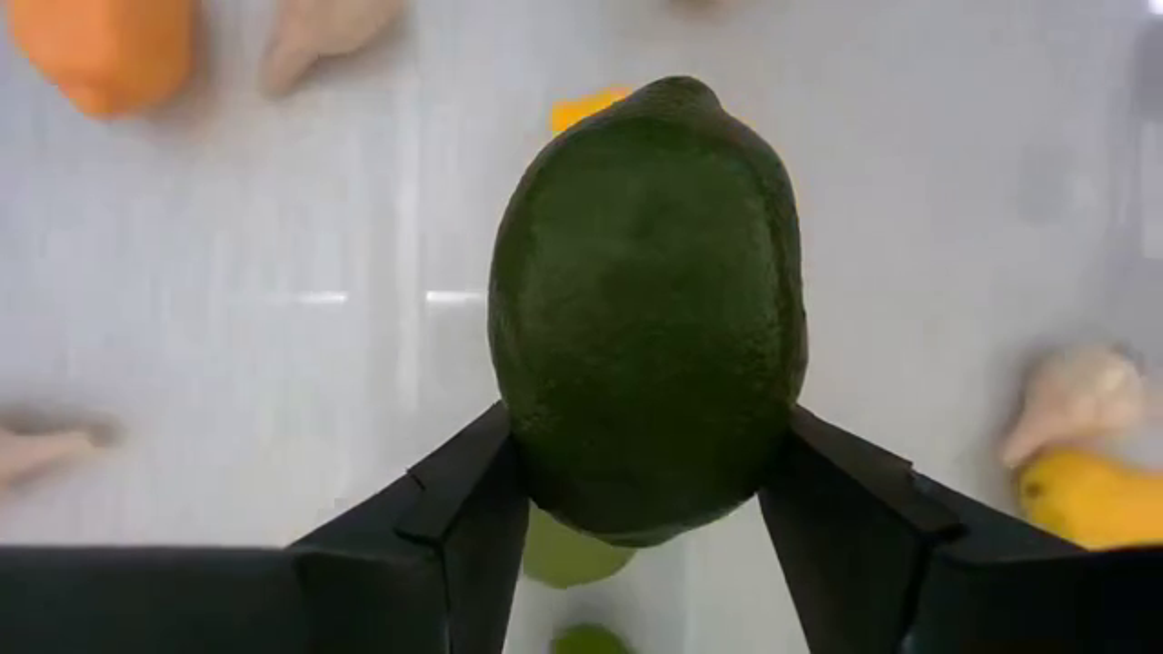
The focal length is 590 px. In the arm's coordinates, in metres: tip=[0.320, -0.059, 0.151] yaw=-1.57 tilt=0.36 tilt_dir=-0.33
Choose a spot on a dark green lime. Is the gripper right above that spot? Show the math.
Dark green lime: at (647, 311)
Where the gripper would land: (640, 435)
Offset right in the picture ≈ -0.004 m
Offset up in the picture ≈ 0.022 m
Picture right, in the arm's axes = (cos(yaw), sin(yaw)) = (cos(-1.57), sin(-1.57)) = (0.001, -1.000)
Picture up, in the arm's axes = (-sin(yaw), cos(yaw)) = (1.000, 0.001)
Move = offset right × picture right + offset up × picture up = -0.004 × (0.001, -1.000) + 0.022 × (1.000, 0.001) = (0.022, 0.004) m
Goal = tip + move = (0.320, -0.059) + (0.022, 0.004) = (0.342, -0.055) m
Distance to move = √(0.022² + 0.004²) = 0.022 m
Lined up (within 0.02 m)? 0.022 ≥ 0.02, so no
